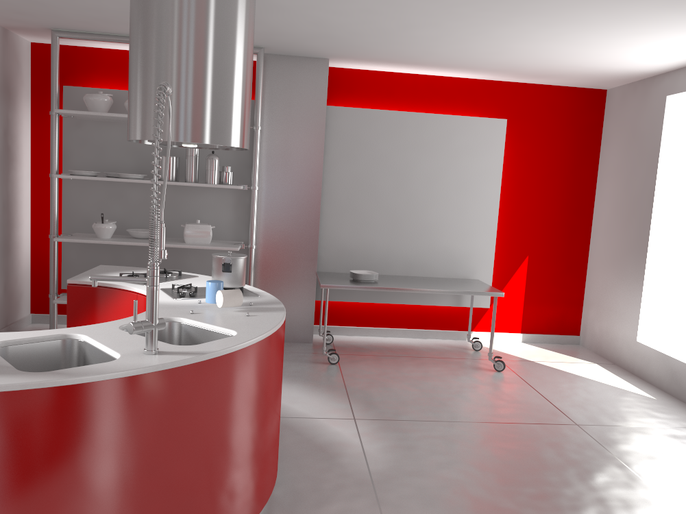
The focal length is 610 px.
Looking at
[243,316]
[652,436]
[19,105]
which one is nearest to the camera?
[243,316]

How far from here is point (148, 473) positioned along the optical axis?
1.97 metres

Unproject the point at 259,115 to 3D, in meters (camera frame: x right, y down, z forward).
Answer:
(-0.71, -1.20, 5.15)

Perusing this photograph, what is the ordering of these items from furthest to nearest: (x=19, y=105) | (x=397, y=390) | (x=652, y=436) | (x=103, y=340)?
(x=19, y=105) > (x=397, y=390) > (x=652, y=436) > (x=103, y=340)

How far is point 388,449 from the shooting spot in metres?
3.49

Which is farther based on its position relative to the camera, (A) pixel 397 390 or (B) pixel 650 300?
(B) pixel 650 300

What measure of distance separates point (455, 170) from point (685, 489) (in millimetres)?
3305

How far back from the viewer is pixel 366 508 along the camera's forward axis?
111 inches

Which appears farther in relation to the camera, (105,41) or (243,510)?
(105,41)

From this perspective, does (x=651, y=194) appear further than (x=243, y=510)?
Yes

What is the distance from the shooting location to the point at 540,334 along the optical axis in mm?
6296

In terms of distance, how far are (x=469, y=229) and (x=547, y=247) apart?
3.22 feet

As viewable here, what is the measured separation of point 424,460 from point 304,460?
2.19ft

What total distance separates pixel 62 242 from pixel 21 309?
77 centimetres

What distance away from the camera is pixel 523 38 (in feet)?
14.1

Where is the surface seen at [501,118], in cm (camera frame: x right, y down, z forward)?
(157, -137, 599)

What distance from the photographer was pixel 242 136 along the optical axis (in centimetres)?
321

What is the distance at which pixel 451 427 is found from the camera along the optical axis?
3.87 meters

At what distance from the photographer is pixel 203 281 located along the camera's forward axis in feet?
11.7

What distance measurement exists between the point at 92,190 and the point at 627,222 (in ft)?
15.9

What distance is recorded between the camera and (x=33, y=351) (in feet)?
7.13

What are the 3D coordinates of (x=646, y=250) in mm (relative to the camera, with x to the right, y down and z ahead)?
(2622, -56, 5248)

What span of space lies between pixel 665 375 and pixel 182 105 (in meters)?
4.25
